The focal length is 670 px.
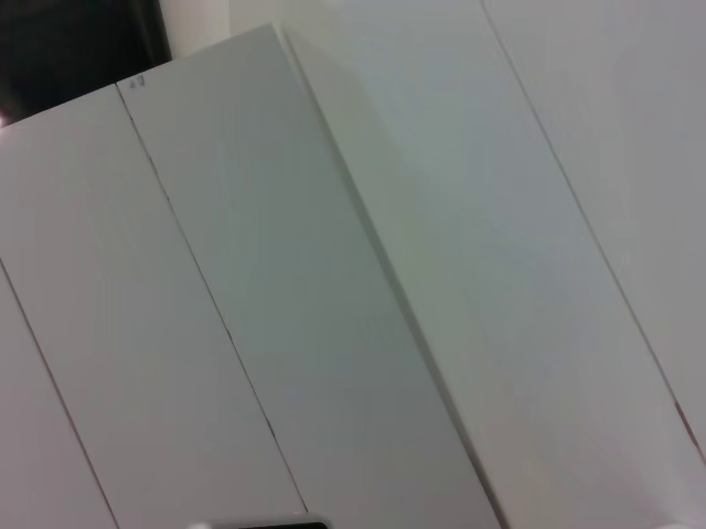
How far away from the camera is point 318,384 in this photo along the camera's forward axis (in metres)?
1.437

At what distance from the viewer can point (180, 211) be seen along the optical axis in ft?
4.738

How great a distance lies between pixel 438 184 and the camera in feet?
3.021

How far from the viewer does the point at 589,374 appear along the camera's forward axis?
0.753 meters

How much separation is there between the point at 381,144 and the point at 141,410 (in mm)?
786

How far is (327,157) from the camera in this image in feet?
4.775

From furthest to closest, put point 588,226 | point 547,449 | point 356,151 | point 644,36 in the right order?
point 356,151 > point 547,449 > point 588,226 > point 644,36

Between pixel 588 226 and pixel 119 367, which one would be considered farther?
pixel 119 367

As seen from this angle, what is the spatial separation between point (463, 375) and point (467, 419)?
15.2cm

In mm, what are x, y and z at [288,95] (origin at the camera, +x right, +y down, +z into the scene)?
(-157, -375, 1461)

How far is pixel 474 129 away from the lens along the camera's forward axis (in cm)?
75.8

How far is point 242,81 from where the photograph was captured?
145.9cm

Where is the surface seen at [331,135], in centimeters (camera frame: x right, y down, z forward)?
(-6.3, -28.7, 144.8)

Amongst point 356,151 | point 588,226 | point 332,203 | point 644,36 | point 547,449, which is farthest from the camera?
point 332,203

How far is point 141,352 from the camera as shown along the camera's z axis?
143.2 centimetres

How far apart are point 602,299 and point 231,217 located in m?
0.949

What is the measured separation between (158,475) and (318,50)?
93.0 cm

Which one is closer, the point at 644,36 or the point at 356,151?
the point at 644,36

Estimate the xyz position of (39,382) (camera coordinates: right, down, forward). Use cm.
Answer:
(-67.9, 24.5, 142.4)

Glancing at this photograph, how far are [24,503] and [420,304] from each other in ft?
3.062

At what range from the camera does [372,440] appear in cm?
143.4

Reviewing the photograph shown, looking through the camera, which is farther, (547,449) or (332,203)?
(332,203)

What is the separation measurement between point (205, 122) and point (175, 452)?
2.328 ft
